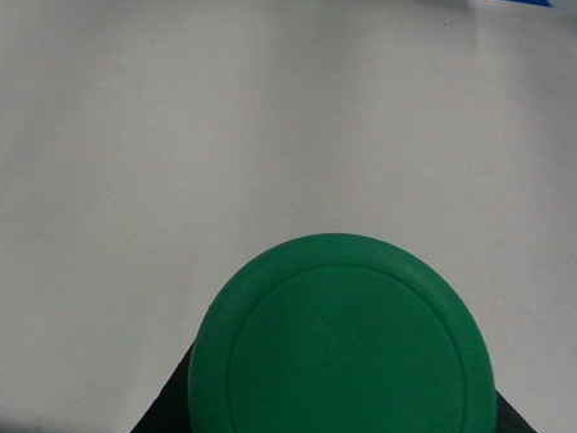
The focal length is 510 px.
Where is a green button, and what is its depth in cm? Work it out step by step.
Location: (340, 373)
Edge pixels: (192, 361), (489, 361)
Size in the image = 489 - 192 = 297 px
True size ~ 3.8 cm
Distance = focal length * true size / size in the image = 510 * 3.8 / 297 = 6.5 cm
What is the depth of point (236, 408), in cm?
6.1
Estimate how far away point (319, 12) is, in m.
0.504
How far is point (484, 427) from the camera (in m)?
0.061
